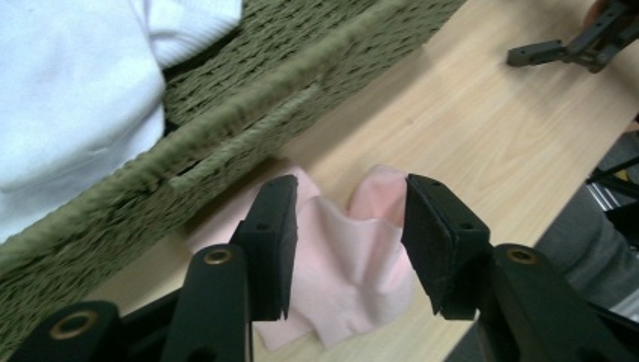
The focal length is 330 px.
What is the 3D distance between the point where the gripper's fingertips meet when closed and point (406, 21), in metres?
0.09

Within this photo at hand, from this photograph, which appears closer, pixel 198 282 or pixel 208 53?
pixel 198 282

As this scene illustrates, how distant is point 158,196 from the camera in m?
0.12

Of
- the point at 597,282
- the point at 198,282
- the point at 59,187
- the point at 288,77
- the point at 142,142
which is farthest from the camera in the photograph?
the point at 597,282

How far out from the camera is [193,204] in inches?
6.73

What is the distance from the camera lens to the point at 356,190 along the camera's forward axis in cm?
22.2

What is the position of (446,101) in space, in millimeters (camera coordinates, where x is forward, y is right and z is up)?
(276, 107, 67)

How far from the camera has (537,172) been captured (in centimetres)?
29.3

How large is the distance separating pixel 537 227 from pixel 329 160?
19.7 centimetres

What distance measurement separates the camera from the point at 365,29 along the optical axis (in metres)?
0.12

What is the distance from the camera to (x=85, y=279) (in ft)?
0.47

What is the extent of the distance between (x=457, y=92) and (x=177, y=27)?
0.22 metres

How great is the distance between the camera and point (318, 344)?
21.2 centimetres

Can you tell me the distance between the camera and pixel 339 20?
0.25 meters

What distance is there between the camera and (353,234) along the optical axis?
177mm

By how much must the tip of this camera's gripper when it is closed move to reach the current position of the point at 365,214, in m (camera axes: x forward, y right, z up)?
(0.095, 0.020, -0.014)

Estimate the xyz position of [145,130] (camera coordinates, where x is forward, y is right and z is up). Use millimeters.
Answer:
(175, -94, 27)

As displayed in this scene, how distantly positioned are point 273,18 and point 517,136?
23.3 centimetres

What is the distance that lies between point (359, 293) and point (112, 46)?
19.5 centimetres

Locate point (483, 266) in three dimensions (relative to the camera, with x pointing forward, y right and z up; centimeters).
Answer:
(7.5, 3.8, -2.0)

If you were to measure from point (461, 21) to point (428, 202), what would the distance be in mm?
276

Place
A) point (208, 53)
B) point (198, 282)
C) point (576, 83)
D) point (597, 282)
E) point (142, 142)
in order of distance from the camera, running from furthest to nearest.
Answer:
1. point (597, 282)
2. point (576, 83)
3. point (208, 53)
4. point (142, 142)
5. point (198, 282)

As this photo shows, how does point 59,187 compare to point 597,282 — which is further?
point 597,282

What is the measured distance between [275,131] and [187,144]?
77mm

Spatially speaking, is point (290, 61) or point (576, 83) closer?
point (290, 61)

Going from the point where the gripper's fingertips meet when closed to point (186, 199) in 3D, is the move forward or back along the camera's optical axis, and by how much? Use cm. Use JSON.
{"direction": "forward", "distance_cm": 3.7}

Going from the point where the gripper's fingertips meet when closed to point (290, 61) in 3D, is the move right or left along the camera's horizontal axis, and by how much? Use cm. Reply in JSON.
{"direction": "left", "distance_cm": 1.9}
